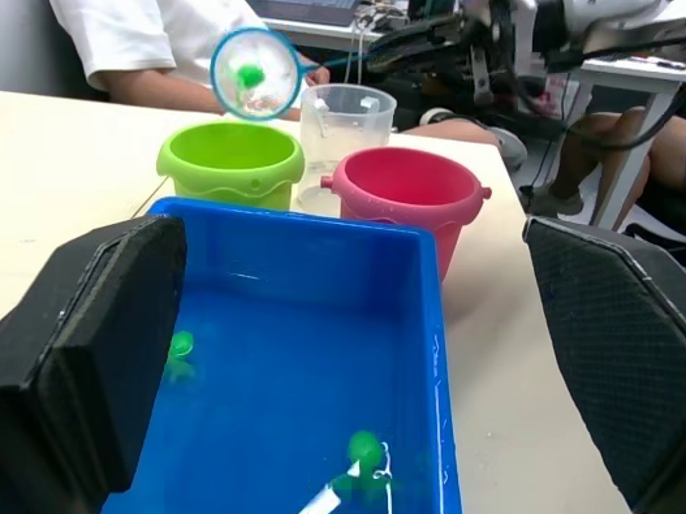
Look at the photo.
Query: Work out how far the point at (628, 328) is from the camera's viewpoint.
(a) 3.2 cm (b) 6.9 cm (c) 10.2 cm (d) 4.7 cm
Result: b
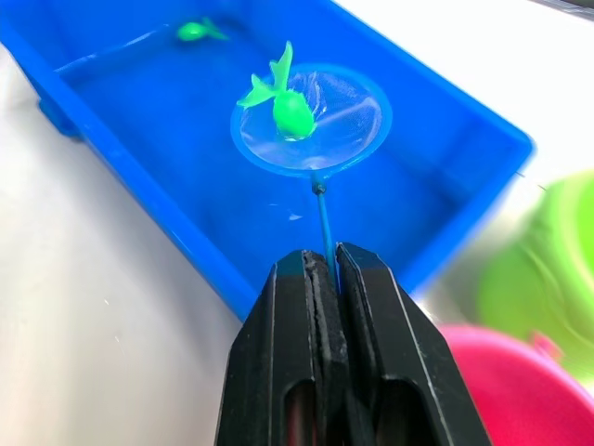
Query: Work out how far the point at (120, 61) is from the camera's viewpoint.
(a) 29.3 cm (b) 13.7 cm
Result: a
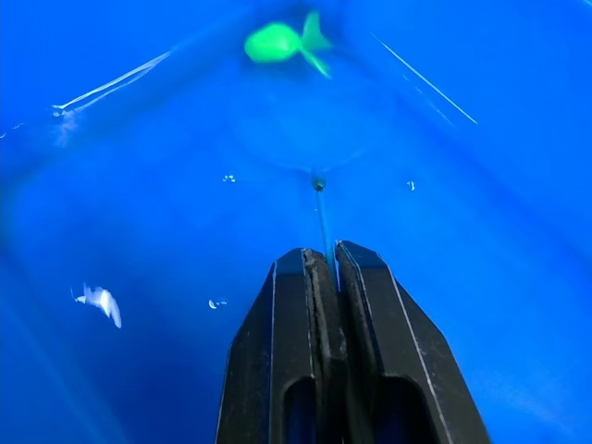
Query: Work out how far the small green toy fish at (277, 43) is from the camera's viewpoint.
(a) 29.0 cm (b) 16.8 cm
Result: b
